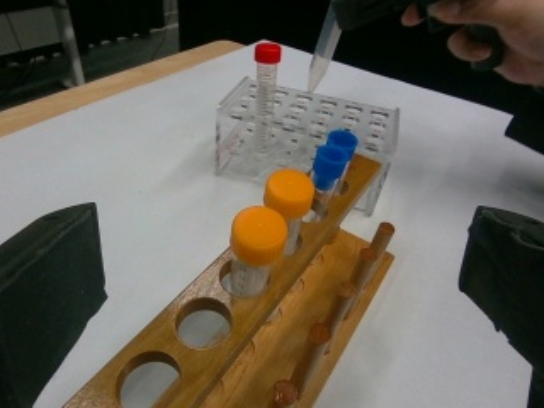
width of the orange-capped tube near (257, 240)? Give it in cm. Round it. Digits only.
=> 2
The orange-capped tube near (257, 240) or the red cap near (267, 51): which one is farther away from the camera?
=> red cap
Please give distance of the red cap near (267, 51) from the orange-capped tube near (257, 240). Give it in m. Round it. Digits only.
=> 0.20
